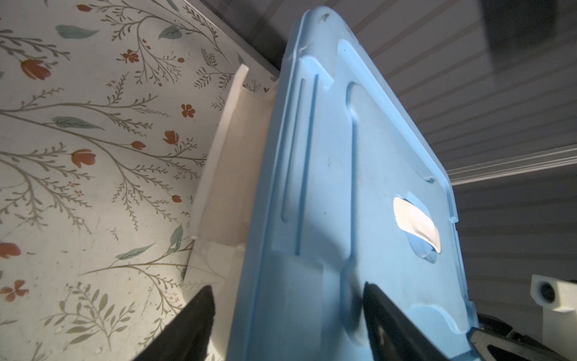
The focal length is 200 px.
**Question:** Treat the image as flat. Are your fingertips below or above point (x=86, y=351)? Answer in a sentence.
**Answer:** In the image, the fingertips are above point (x=86, y=351).

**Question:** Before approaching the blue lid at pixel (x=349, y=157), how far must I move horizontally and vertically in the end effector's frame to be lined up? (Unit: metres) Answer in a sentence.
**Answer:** The in-plane displacement from the gripper axis to the blue lid at pixel (x=349, y=157) amounts to 0.040 metres to the right and 0.042 metres up.

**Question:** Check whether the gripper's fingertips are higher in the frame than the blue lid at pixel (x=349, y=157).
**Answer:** No.

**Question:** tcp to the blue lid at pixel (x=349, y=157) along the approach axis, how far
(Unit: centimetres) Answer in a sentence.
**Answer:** Along the gripper's pointing direction, the blue lid at pixel (x=349, y=157) lies ahead of the fingertips by 6.0 centimetres.

